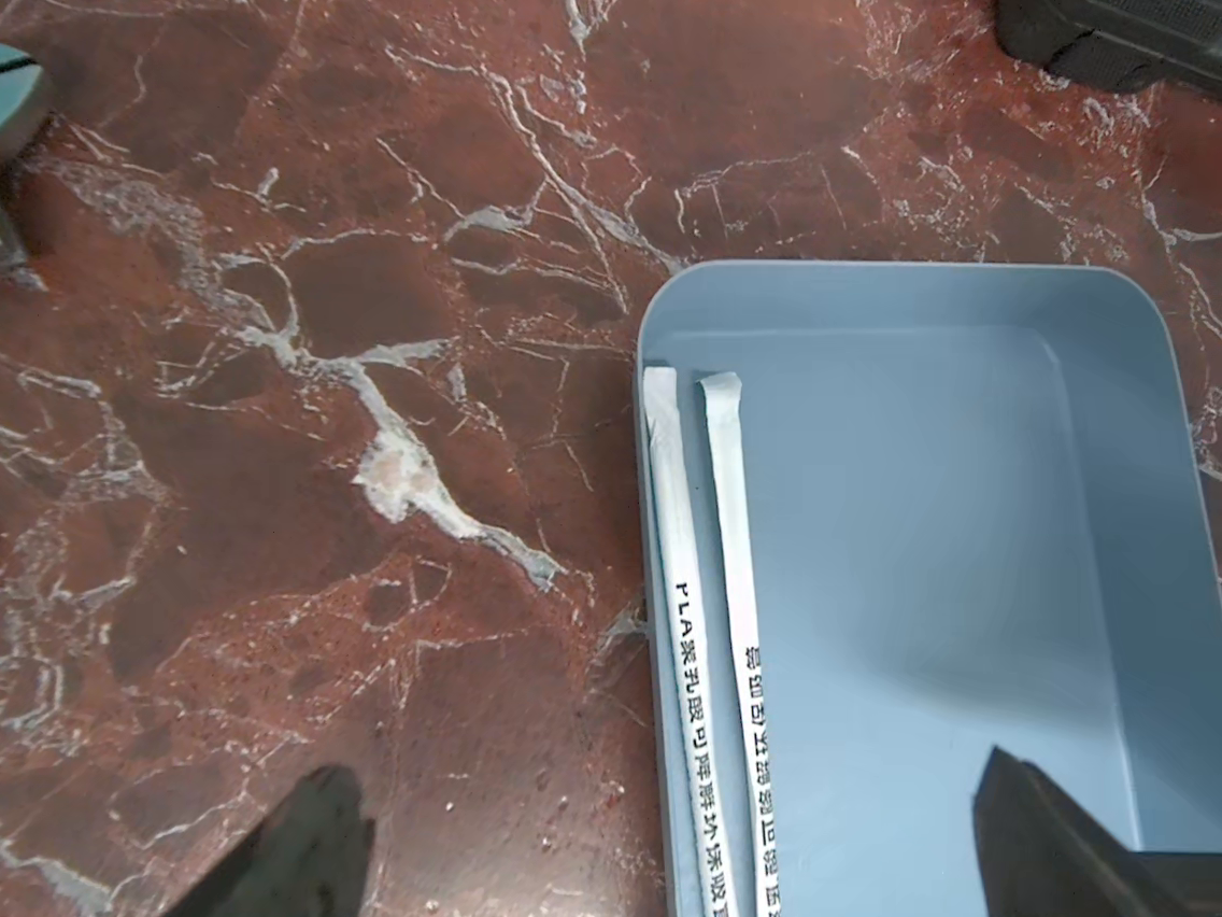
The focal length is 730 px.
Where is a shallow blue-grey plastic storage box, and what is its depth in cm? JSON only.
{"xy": [985, 573], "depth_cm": 25.0}
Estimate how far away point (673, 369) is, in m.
0.229
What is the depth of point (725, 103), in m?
0.264
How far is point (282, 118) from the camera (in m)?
0.223
